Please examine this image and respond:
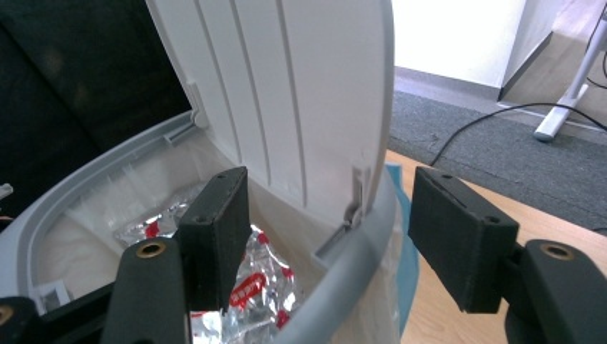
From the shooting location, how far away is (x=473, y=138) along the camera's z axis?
56.91 inches

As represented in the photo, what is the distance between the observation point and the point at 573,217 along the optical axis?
1.076 metres

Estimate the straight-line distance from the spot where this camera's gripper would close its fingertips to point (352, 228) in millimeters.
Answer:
31

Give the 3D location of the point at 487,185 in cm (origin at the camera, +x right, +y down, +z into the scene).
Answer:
(73.8, 5.6, 123.8)

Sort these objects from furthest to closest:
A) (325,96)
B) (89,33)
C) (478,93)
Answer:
(478,93) > (89,33) > (325,96)

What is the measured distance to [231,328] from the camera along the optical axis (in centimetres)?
22.6

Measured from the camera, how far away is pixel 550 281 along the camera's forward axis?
0.192ft

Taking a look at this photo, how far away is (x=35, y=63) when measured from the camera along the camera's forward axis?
0.994 metres

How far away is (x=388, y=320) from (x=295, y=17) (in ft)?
0.492

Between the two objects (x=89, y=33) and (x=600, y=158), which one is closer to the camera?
(x=89, y=33)

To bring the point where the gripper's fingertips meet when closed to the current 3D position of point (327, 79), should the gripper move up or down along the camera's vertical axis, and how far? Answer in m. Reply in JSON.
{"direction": "up", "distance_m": 0.041}

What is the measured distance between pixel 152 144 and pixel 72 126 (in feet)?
3.896

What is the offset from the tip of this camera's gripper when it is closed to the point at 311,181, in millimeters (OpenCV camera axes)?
(-4, -2, 49)

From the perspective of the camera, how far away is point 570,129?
1378 millimetres

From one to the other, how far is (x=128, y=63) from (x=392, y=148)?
3.879 feet

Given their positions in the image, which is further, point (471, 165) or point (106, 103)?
point (471, 165)

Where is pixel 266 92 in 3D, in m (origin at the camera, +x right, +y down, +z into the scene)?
(-0.018, -0.039, 0.152)

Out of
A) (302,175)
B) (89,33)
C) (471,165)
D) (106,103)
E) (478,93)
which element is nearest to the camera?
(302,175)

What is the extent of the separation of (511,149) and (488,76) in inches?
17.53

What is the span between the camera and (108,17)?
1.079 metres

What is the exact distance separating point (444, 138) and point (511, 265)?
5.095 ft

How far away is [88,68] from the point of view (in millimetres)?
1100

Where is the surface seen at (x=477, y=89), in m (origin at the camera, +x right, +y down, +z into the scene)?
(0.919, -0.432, 1.630)

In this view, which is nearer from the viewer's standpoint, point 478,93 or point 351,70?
point 351,70

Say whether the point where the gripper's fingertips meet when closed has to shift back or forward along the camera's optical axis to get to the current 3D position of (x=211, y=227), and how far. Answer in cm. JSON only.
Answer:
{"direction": "back", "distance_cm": 4.1}

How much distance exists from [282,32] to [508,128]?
1.662 m

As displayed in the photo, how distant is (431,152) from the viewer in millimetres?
1425
